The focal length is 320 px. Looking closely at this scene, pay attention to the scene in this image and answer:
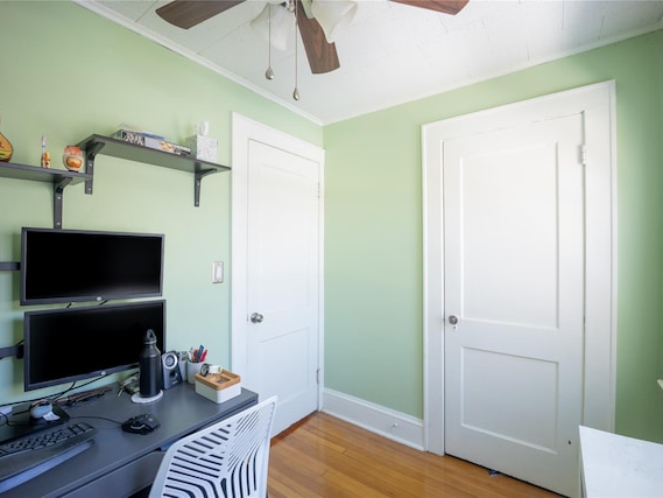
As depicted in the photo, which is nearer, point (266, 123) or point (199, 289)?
point (199, 289)

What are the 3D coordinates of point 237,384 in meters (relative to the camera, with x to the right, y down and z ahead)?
(-0.42, 0.61, 1.45)

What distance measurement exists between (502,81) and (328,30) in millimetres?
1418

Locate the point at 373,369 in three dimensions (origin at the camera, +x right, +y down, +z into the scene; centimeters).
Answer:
(32, 92, 249)

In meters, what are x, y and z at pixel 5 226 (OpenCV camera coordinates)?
(-1.24, -0.08, 1.23)

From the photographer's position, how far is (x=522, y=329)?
1.90 m

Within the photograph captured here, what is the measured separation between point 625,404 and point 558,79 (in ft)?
5.72

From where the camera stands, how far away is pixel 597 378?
5.62 ft

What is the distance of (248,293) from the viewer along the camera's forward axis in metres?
2.13

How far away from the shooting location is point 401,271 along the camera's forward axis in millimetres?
2345

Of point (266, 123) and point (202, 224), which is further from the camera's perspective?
point (266, 123)

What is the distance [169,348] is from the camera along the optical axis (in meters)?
1.72

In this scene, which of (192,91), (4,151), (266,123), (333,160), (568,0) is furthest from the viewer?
(333,160)

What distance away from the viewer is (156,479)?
93 cm

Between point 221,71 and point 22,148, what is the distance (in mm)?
1105

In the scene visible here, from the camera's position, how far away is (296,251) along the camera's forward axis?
2487mm

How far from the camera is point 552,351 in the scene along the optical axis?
5.97 ft

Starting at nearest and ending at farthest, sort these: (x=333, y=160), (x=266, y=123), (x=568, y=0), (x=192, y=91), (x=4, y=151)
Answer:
(x=4, y=151) → (x=568, y=0) → (x=192, y=91) → (x=266, y=123) → (x=333, y=160)

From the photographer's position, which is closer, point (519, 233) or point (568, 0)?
point (568, 0)

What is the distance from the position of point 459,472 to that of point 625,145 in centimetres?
204

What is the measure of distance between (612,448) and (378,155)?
2.03 metres

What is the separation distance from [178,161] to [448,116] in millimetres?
1687

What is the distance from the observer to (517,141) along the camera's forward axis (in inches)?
75.2
